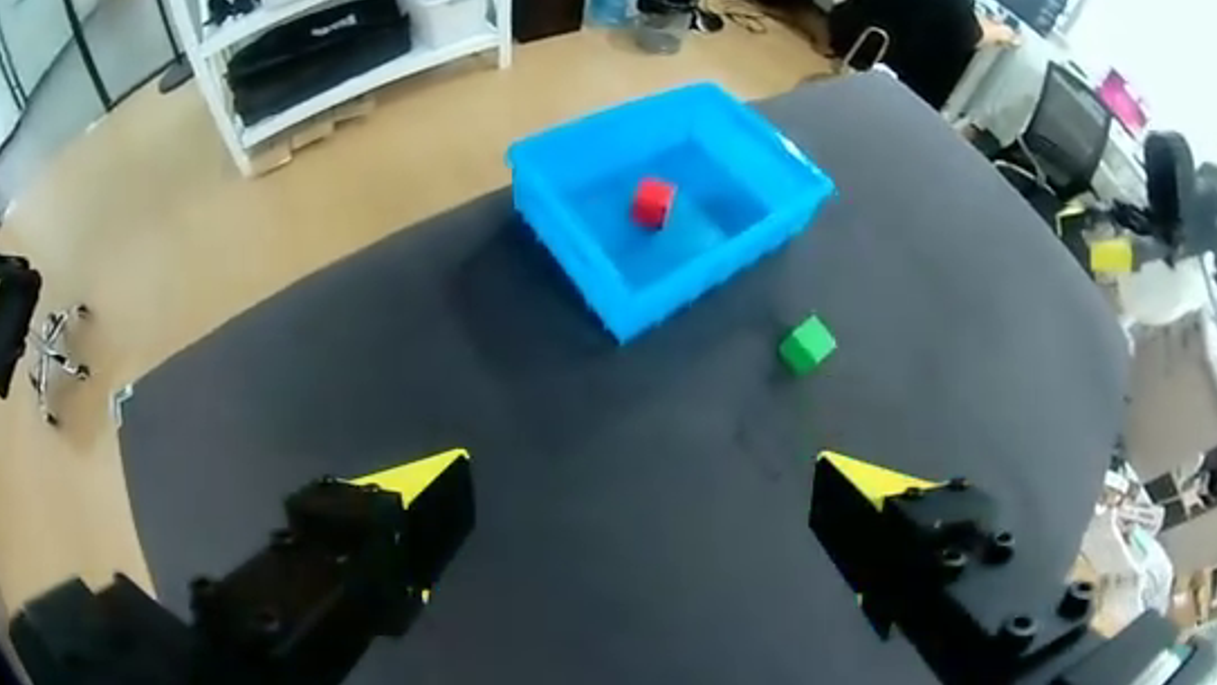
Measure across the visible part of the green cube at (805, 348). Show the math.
Real span ≈ 4.2 cm
Edge pixels: (788, 366), (826, 327)
Span in the image = √((826 - 788)² + (366 - 327)²) = 54 px
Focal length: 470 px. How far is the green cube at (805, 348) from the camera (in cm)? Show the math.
Depth = focal length × real span / span in the image = 470 × 4.2 / 54 = 36.6 cm
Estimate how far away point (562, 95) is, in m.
1.658
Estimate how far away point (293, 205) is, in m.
1.214
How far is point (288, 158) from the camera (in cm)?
129.2
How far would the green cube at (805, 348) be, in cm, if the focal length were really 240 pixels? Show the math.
Depth = focal length × real span / span in the image = 240 × 4.2 / 54 = 18.7 cm
